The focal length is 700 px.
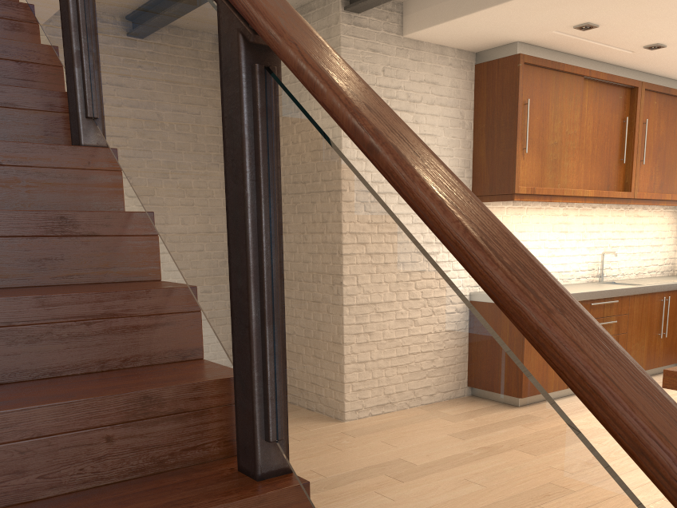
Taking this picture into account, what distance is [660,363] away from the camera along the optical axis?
6.68 metres

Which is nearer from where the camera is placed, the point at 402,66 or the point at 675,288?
the point at 402,66

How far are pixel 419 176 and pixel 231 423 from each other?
2.77 feet

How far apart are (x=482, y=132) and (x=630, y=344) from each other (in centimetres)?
244

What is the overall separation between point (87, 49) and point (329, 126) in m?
3.10

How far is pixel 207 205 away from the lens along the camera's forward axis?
1616 millimetres

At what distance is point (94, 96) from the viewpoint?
2175mm

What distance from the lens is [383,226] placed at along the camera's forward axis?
1116 mm

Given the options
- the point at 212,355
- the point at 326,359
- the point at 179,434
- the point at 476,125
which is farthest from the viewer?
the point at 212,355

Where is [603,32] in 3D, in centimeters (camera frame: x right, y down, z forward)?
(190, -156, 525)

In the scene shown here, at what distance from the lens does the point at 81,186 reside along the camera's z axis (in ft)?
6.97

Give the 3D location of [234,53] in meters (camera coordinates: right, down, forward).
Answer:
(-0.19, -0.37, 1.40)

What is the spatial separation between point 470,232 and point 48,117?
1.80 metres

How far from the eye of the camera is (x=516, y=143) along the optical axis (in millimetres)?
5496

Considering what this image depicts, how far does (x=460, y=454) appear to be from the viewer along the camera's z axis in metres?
0.98

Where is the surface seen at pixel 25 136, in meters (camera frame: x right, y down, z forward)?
(-0.96, -0.35, 2.28)

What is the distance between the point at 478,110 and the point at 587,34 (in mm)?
946

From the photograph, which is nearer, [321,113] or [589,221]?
[321,113]

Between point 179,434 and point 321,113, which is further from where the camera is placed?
point 321,113

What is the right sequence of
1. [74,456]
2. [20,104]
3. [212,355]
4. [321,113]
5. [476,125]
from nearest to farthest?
[74,456] < [20,104] < [321,113] < [476,125] < [212,355]

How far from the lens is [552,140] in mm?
5796

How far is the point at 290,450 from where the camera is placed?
137 cm

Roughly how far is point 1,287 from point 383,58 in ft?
13.1
